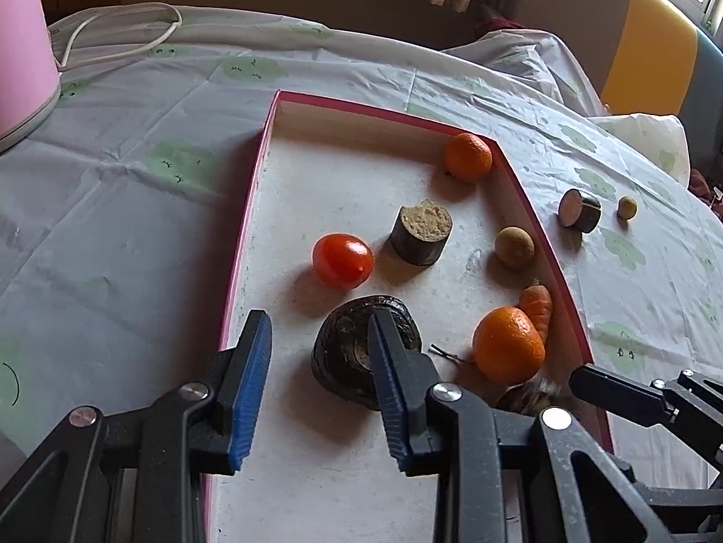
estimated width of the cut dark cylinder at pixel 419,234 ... 31 millimetres
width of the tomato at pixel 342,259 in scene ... 31 millimetres
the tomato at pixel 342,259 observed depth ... 179 millimetres
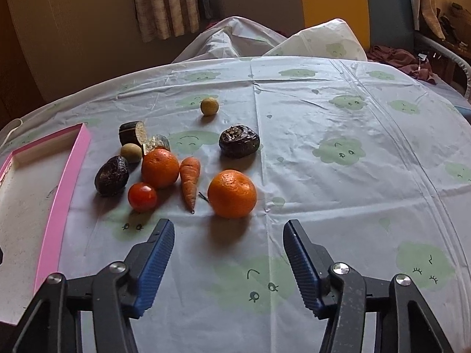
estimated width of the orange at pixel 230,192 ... 39 millimetres
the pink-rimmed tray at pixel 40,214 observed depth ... 207 millimetres
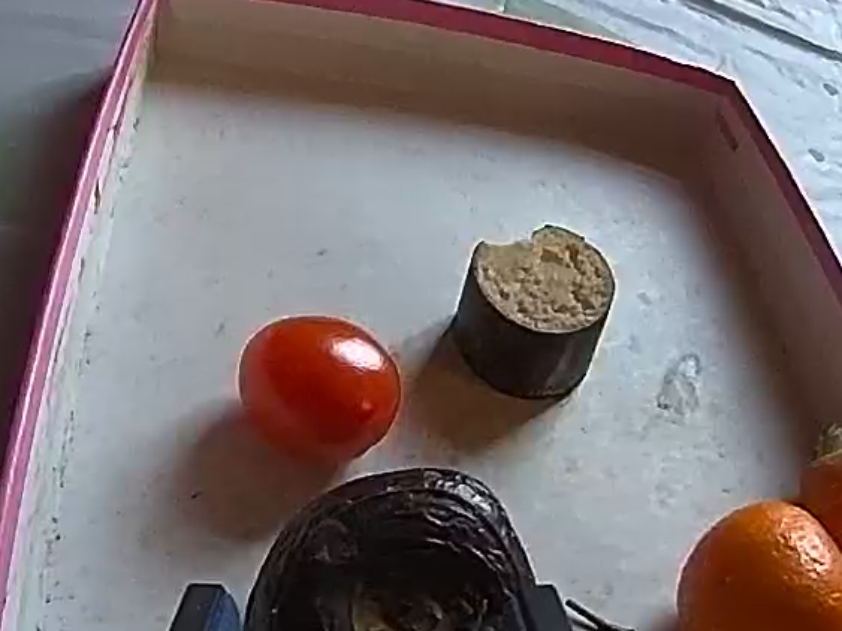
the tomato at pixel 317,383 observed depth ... 166 millimetres
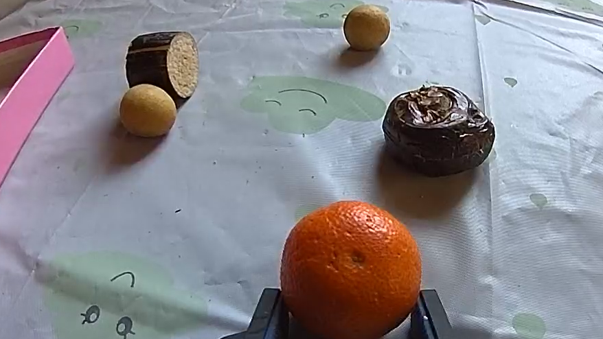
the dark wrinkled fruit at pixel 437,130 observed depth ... 148 millimetres
